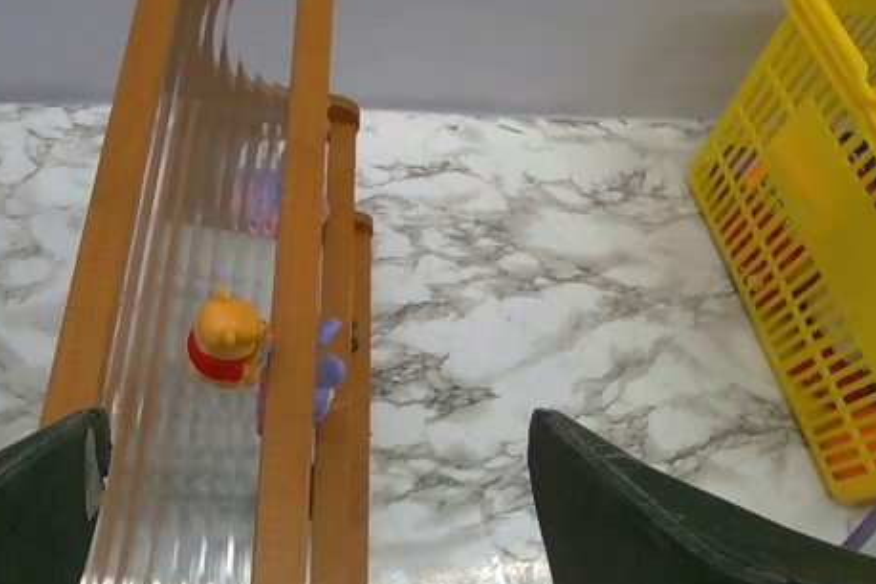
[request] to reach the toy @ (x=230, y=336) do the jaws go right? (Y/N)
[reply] N
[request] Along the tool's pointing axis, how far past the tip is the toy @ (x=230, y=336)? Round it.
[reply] 9 cm
